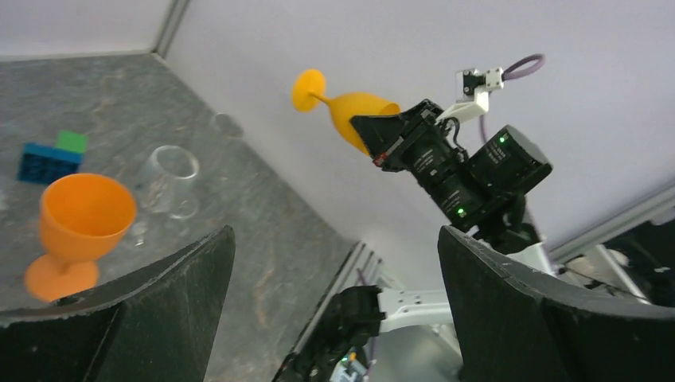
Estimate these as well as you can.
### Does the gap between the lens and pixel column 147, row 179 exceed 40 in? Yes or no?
No

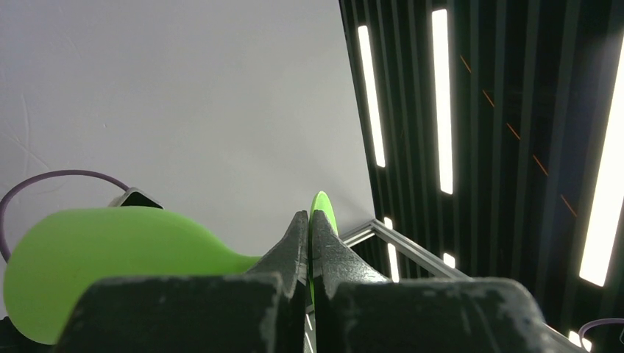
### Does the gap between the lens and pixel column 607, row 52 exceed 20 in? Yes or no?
Yes

